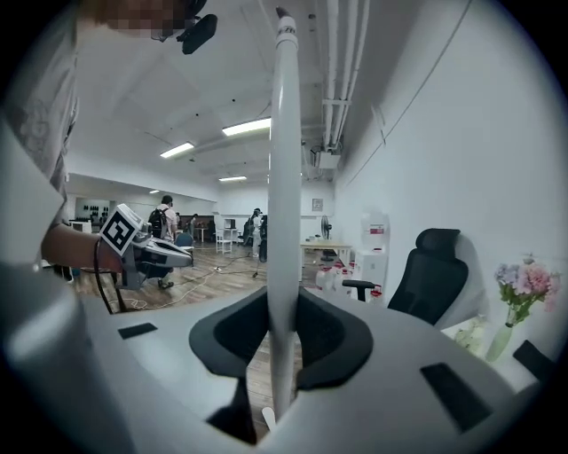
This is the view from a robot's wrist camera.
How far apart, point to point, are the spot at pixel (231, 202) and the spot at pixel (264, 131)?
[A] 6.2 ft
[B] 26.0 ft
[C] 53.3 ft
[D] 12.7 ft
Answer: D
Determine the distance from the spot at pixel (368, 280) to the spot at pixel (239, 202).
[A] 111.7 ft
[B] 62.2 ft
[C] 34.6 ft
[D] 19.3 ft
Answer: D
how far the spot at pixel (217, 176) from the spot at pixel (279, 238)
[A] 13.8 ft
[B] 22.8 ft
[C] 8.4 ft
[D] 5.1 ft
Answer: B
